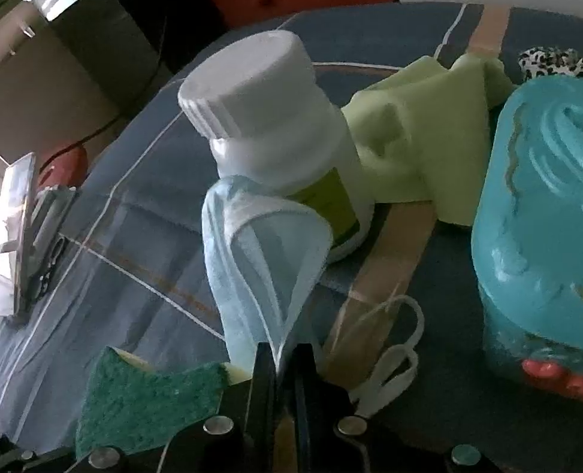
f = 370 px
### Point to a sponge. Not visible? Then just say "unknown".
[147, 402]

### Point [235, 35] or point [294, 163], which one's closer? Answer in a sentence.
That would be point [294, 163].

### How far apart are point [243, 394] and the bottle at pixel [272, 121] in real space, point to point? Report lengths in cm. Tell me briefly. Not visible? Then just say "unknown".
8.5 centimetres

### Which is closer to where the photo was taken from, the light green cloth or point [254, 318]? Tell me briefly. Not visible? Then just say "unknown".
point [254, 318]

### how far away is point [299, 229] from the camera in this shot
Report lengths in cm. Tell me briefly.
11.5 centimetres or so.

